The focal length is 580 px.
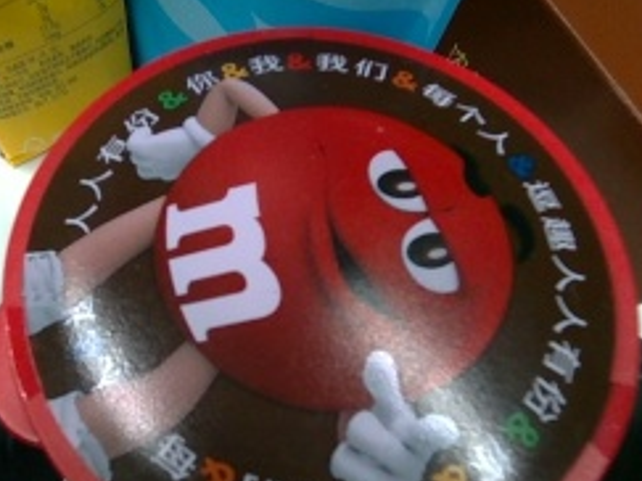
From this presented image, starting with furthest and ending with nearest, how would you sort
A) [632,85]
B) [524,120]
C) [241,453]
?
[632,85] > [524,120] > [241,453]

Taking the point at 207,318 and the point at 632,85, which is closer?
the point at 207,318

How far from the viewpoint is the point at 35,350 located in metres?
0.047

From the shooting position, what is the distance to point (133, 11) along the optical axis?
0.425ft

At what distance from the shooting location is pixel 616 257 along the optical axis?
59 mm

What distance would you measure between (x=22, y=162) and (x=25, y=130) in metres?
0.015

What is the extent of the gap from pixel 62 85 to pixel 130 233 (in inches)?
3.81

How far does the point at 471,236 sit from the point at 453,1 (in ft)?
0.152

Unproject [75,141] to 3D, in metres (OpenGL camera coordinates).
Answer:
(-0.026, 0.010, -0.057)

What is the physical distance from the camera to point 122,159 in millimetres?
56

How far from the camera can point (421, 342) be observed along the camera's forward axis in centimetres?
5.1

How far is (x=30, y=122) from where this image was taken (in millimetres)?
134

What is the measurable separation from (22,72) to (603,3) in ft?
0.401

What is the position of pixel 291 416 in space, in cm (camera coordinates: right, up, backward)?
(-0.2, -1.4, -4.7)

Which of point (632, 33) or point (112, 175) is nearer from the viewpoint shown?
point (112, 175)

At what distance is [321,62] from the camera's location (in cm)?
6.6

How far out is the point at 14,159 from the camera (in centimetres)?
14.4
